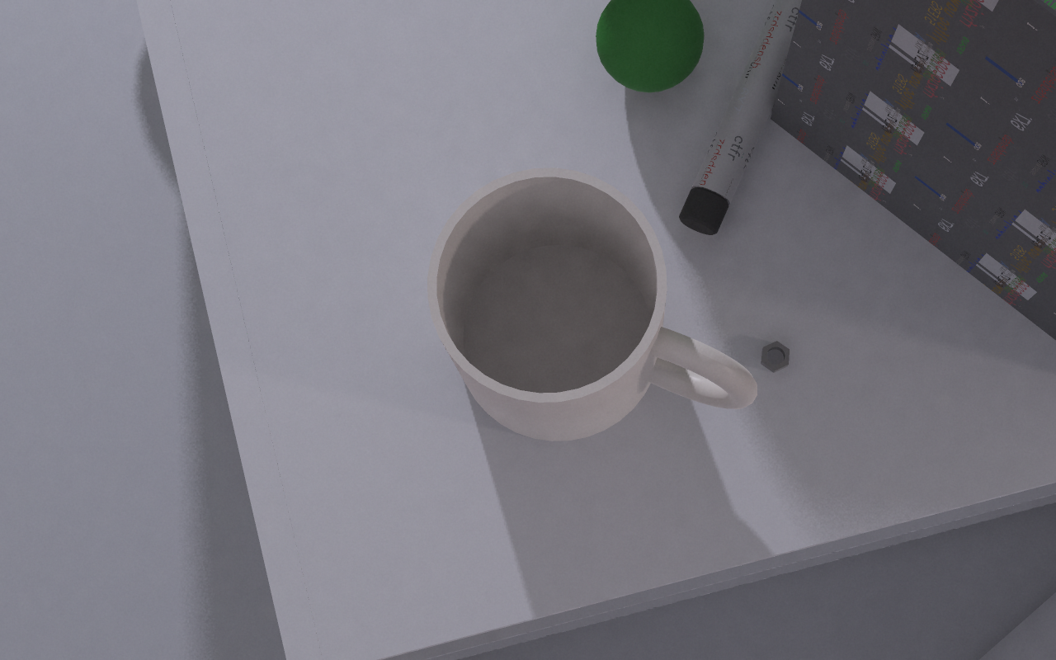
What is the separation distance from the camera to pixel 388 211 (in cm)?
67.8

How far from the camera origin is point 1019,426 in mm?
651

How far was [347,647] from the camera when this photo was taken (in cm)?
64.9

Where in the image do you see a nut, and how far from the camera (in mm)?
(781, 349), 656 mm

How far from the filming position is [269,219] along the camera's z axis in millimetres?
680

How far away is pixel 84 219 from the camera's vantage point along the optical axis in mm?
983

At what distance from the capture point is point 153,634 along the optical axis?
940 mm

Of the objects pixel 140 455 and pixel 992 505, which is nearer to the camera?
pixel 992 505

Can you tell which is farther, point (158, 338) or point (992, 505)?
point (158, 338)

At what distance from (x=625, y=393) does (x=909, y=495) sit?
0.119 metres

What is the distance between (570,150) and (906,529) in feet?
0.777

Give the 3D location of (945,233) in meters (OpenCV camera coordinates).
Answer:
(0.149, -0.034, 0.643)

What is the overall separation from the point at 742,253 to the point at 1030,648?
0.905 feet

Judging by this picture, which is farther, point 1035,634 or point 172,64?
point 1035,634

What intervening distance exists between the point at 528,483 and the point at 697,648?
301 millimetres

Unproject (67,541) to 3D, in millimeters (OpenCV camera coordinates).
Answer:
(-243, 112, 951)

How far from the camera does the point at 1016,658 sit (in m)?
0.825

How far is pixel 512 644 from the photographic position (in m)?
0.918
